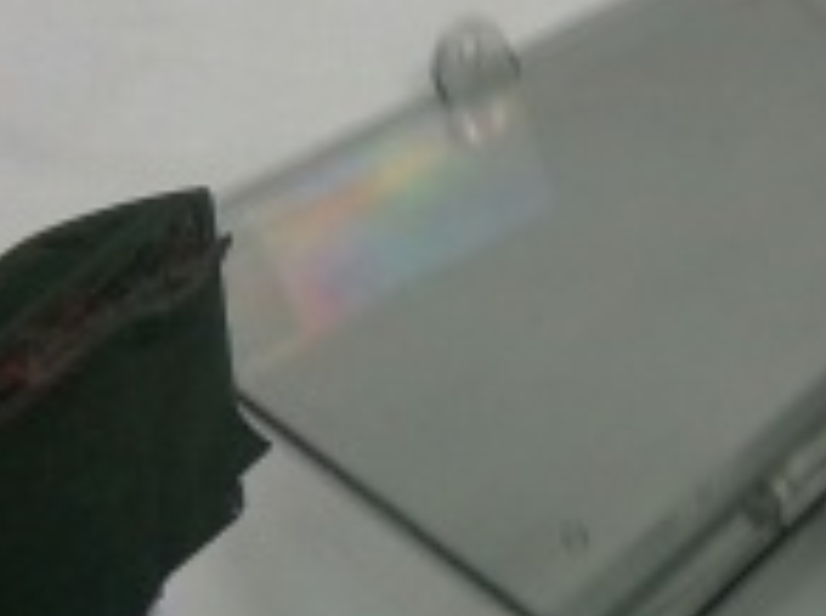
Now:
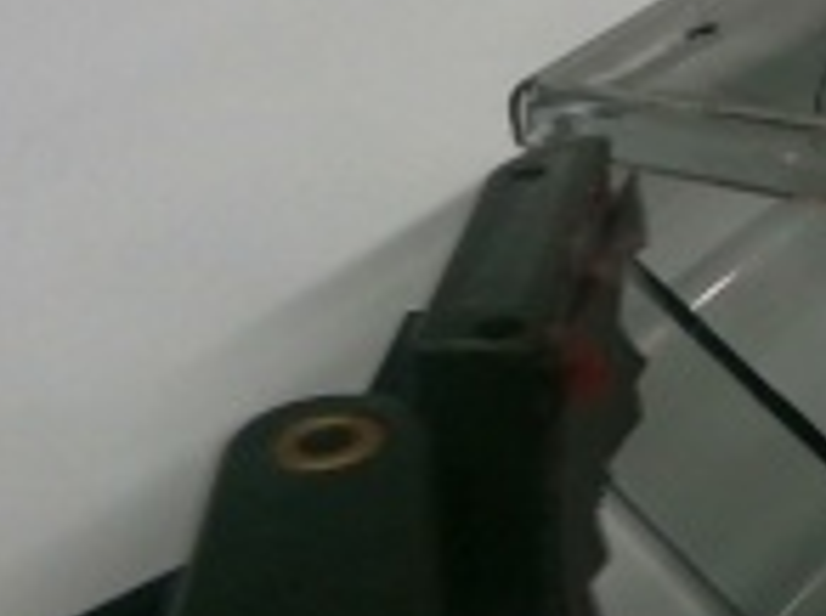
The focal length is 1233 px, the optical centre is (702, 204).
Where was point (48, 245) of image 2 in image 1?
out of view
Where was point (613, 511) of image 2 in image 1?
out of view
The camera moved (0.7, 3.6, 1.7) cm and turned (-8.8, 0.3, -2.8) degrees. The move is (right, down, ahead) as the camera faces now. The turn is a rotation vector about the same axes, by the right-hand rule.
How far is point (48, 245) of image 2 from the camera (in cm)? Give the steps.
Same point in image 1: out of view, so can't triangulate
Depth ~ 15.9 cm
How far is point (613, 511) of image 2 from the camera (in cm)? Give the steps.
Same point in image 1: out of view, so can't triangulate
Depth ~ 15.3 cm
